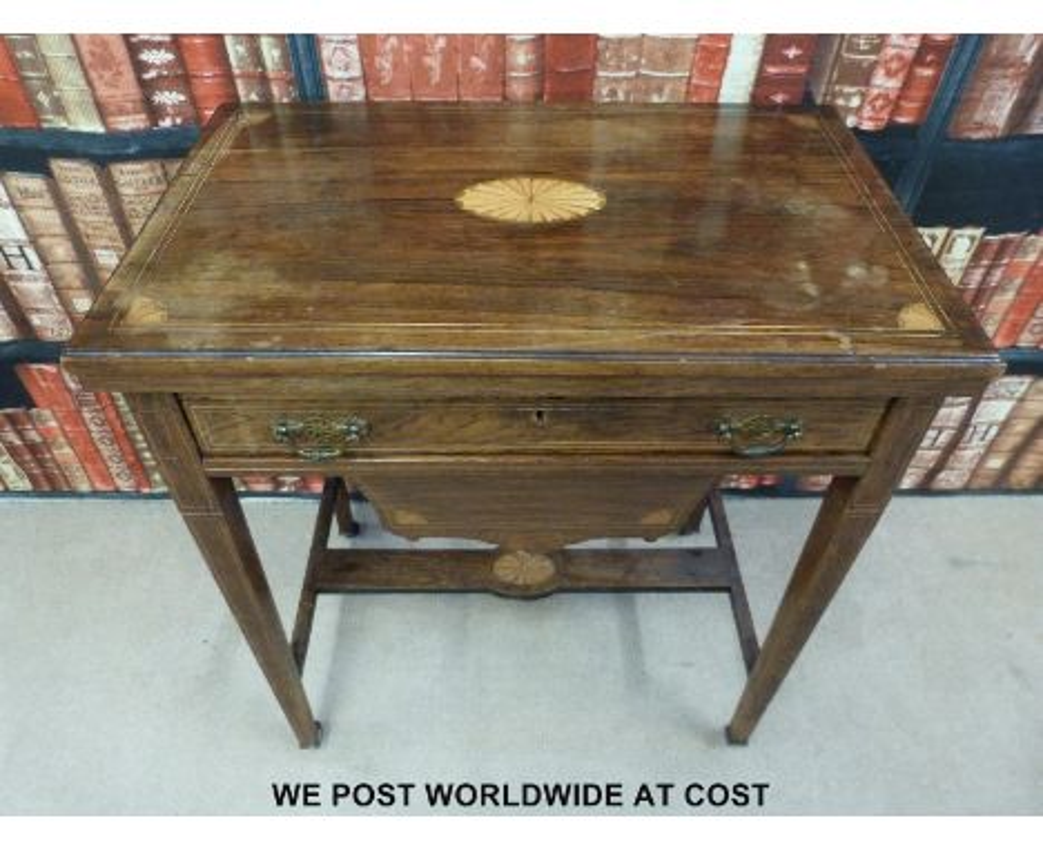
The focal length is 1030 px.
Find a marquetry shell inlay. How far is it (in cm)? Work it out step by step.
Location: (531, 199)
Endpoints: (457, 199), (602, 201)
Apparent size = √((602 − 457)² + (201 − 199)²) = 145 px
Real size ≈ 14.0 cm
Distance = focal length × real size ÷ apparent size = 1030 × 14.0 ÷ 145 = 99.4 cm
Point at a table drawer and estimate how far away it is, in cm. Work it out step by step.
Location: (531, 424)
Endpoints: (197, 424), (879, 418)
Apparent size = √((879 − 197)² + (424 − 418)²) = 682 px
Real size ≈ 59.2 cm
Distance = focal length × real size ÷ apparent size = 1030 × 59.2 ÷ 682 = 89.4 cm
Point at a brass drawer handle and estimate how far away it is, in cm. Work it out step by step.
Location: (319, 436)
Endpoints: (273, 436), (368, 433)
Apparent size = √((368 − 273)² + (436 − 433)²) = 95 px
Real size ≈ 8.3 cm
Distance = focal length × real size ÷ apparent size = 1030 × 8.3 ÷ 95 = 90.0 cm
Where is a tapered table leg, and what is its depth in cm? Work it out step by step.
Location: (226, 552)
Endpoints: (150, 395), (315, 743)
Apparent size = √((315 − 150)² + (743 − 395)²) = 385 px
Real size ≈ 37.3 cm
Distance = focal length × real size ÷ apparent size = 1030 × 37.3 ÷ 385 = 99.8 cm
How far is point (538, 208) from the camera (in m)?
0.984
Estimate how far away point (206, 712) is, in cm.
139.2
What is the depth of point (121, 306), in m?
0.865
